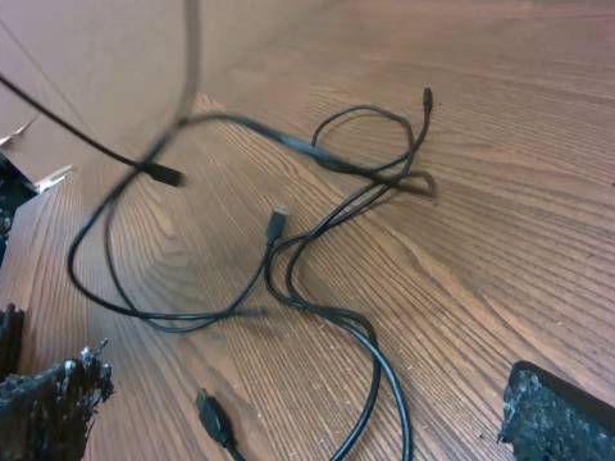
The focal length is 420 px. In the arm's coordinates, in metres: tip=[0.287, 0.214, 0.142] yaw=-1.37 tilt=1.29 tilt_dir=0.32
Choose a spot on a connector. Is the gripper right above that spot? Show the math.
Connector: at (281, 210)
Spot straight below the gripper: below the picture
Error right in the picture ≈ -0.090 m
Error up in the picture ≈ 0.278 m
Picture right, in the arm's axes = (cos(yaw), sin(yaw)) = (cos(-1.37), sin(-1.37)) = (0.199, -0.980)
Picture up, in the arm's axes = (-sin(yaw), cos(yaw)) = (0.980, 0.199)
Move = error right × picture right + error up × picture up = -0.090 × (0.199, -0.980) + 0.278 × (0.980, 0.199) = (0.255, 0.144) m
Target = tip + move = (0.287, 0.214) + (0.255, 0.144) = (0.542, 0.358) m
Distance to move = √(0.255² + 0.144²) = 0.293 m
Lined up (within 0.02 m)? 0.293 ≥ 0.02, so no
